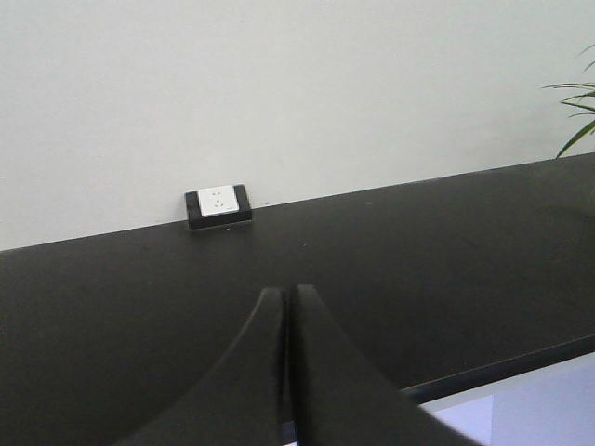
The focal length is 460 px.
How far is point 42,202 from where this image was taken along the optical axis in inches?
40.16

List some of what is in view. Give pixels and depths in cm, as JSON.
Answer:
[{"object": "socket box", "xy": [218, 204], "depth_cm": 106.7}]

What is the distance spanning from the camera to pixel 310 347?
8.5 centimetres

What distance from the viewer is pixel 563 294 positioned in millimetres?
637

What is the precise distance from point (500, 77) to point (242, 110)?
0.724m

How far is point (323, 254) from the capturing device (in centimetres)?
83.1

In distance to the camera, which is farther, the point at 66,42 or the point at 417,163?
the point at 417,163

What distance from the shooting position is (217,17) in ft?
3.305

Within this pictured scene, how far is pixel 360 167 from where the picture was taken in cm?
121.8

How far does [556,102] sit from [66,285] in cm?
136.2

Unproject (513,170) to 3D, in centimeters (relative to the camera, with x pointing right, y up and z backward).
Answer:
(63.7, 9.0, -130.0)

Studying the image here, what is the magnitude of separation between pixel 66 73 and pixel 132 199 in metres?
0.304

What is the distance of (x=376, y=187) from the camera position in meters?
1.245

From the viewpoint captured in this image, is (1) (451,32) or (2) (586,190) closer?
(2) (586,190)

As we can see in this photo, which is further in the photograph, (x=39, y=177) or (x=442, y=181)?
(x=442, y=181)

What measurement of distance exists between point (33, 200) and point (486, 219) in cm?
97.3

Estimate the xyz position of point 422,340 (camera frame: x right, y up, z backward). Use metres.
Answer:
(0.164, -0.171, -0.563)

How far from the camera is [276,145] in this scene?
3.731 ft
